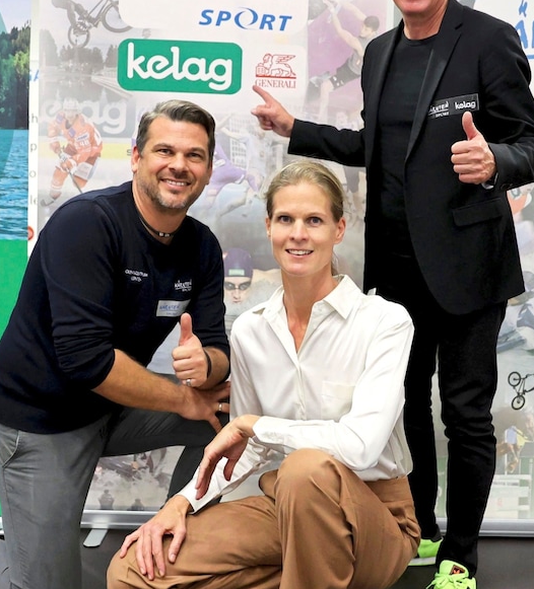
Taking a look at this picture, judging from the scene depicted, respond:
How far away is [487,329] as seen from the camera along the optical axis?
2.35 meters

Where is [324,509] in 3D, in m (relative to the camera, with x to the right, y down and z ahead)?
(0.11, 0.42, 1.72)

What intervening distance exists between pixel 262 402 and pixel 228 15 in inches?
52.9

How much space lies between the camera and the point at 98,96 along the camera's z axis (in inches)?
110

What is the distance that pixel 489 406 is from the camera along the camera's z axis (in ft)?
7.79

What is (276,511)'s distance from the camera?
1864 millimetres

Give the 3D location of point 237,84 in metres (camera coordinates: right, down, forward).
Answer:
(-0.09, -0.66, 2.81)

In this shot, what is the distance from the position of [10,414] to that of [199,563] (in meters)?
0.69

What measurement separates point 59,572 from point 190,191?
101 cm

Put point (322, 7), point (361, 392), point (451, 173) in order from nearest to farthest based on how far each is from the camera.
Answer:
point (361, 392) → point (451, 173) → point (322, 7)

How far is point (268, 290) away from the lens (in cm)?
291

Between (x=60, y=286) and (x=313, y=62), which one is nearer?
(x=60, y=286)

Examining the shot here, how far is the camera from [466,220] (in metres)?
2.28

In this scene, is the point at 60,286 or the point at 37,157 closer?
the point at 60,286

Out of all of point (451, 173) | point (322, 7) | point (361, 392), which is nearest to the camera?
point (361, 392)

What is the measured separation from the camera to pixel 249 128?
2.84 meters

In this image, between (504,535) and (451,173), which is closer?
(451,173)

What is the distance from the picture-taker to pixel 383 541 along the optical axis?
1.86 meters

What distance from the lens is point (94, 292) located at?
82.3 inches

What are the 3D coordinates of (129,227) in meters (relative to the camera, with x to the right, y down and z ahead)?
(-0.34, -0.16, 2.17)

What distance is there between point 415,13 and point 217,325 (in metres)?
0.95

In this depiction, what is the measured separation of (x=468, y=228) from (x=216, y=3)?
1.11 metres

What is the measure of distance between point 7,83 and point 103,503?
1.39 m
